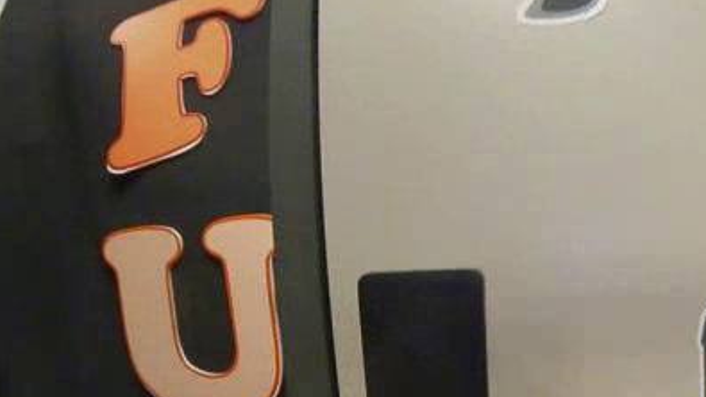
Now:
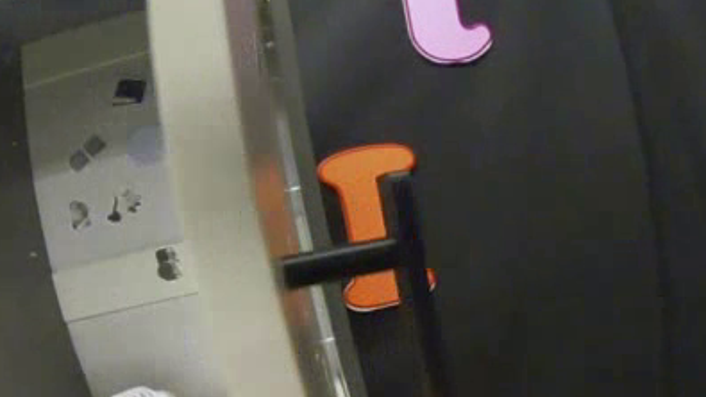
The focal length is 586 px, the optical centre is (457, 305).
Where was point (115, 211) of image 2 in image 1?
hidden
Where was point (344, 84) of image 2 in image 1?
out of view
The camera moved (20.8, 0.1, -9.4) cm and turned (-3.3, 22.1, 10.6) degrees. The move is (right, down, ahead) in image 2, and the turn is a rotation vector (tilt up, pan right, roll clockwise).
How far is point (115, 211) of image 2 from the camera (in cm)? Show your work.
In image 1: hidden, so can't triangulate
Depth ≈ 62.0 cm
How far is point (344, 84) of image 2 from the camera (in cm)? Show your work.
In image 1: out of view, so can't triangulate
Depth ≈ 76.7 cm
